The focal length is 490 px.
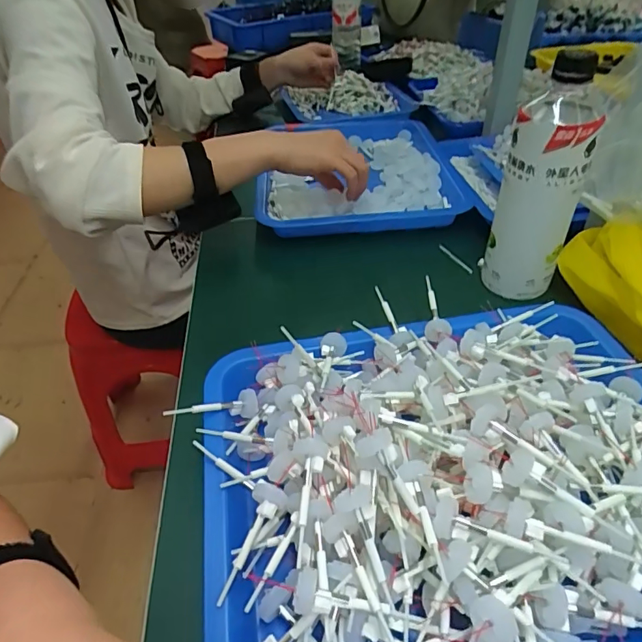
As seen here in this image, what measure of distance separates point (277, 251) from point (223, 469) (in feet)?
1.085

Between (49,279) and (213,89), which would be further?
(49,279)

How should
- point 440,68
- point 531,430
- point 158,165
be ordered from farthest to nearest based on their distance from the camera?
point 440,68 → point 158,165 → point 531,430

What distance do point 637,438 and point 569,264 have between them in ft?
0.703

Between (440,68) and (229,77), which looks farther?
(440,68)

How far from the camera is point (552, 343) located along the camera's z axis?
364mm

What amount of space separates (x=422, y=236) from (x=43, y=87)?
1.405ft

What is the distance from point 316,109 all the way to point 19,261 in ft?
5.137

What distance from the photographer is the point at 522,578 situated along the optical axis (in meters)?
0.243

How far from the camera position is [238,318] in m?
0.632

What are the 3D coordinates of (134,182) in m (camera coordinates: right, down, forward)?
(-0.187, -0.139, 0.488)

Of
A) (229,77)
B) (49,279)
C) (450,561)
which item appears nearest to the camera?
(450,561)

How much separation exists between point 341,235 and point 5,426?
39.0 cm

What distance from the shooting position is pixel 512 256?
473 mm

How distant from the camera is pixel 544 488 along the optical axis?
25.7 centimetres

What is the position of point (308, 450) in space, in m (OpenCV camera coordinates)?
(-0.007, 0.075, 0.282)

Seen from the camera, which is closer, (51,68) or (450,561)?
(450,561)

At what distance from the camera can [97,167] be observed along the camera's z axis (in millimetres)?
472

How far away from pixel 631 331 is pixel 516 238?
128mm

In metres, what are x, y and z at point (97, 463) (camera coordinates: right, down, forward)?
(-0.585, 0.373, 1.274)

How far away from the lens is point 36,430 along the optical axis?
4.491ft

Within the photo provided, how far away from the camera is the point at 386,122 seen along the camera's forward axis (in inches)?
32.16

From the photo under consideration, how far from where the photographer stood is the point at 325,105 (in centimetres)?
94.2
